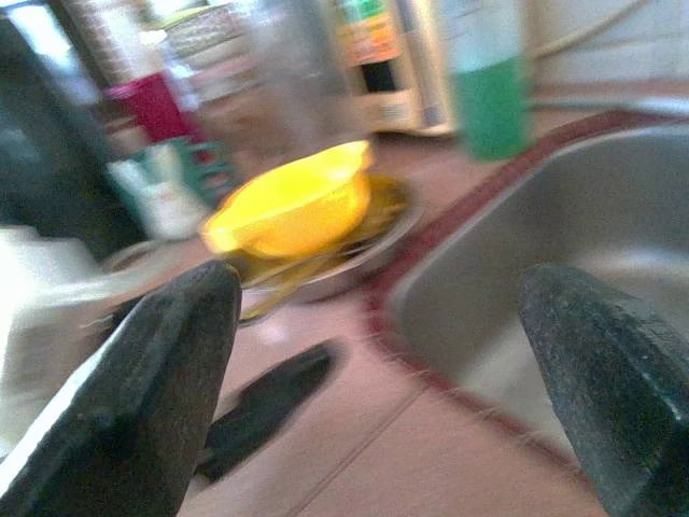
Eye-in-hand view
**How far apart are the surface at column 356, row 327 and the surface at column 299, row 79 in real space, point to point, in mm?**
roughly 279 millimeters

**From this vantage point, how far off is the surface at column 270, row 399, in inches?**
roughly 7.2 inches

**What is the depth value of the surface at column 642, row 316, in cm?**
roughly 6.9 centimeters

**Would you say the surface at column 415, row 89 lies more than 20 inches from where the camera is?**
no

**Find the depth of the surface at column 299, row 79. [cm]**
roughly 42.9 centimeters

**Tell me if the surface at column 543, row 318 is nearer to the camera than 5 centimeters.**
no

